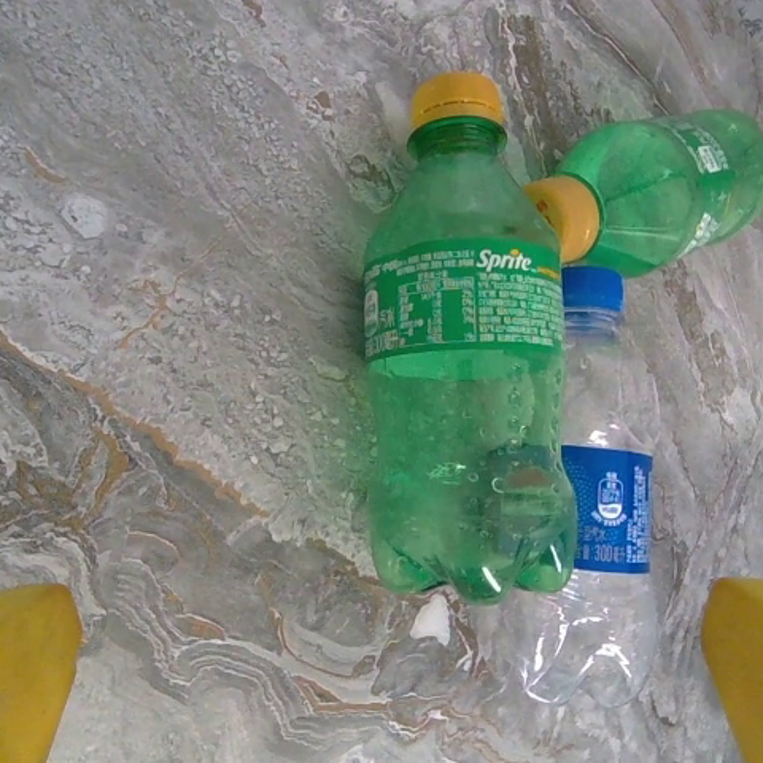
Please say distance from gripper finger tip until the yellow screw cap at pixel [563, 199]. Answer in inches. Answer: approximately 6.4 inches
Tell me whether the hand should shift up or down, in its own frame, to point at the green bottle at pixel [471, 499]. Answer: down
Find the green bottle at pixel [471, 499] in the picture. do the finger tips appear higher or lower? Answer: lower
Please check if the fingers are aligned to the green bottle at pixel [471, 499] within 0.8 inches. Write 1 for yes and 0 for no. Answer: 0
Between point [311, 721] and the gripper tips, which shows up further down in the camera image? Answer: point [311, 721]
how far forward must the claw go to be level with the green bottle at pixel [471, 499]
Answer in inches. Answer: approximately 2.7 inches
